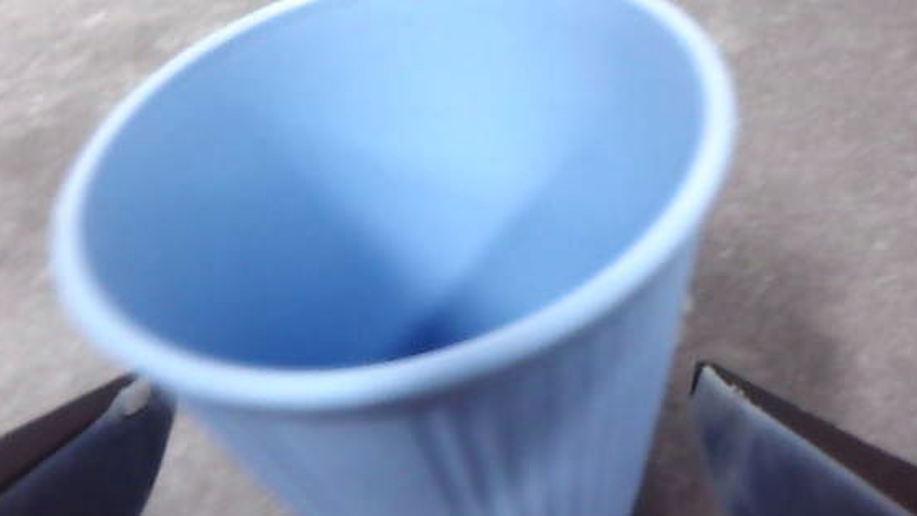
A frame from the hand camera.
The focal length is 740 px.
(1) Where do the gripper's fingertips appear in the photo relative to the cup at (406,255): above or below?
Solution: below
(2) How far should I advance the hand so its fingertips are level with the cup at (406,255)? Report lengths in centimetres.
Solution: 2.5
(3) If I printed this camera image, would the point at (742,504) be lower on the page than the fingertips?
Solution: yes
